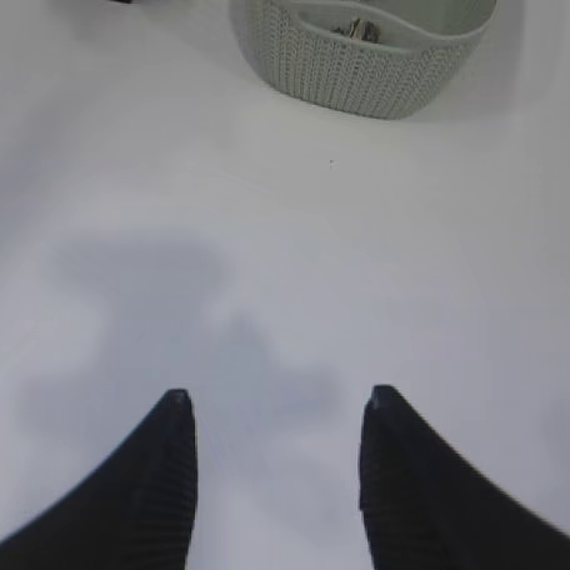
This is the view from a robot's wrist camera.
How far off is the basket near <384, 80> from the hand's fingertips, in cm? Roughly is fine.
30
